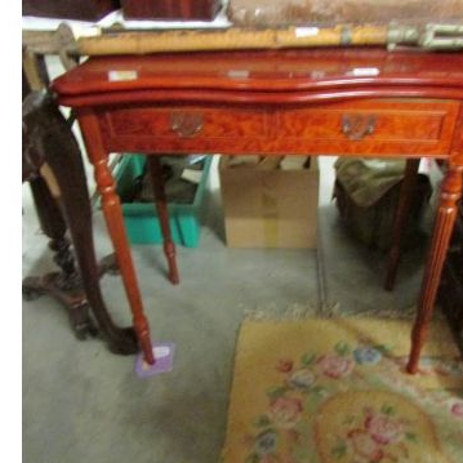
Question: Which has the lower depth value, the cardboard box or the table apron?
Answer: The table apron.

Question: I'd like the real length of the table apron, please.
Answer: About 26.6 inches.

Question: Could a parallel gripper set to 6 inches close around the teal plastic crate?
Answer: No.

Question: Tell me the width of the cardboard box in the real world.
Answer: About 13.3 inches.

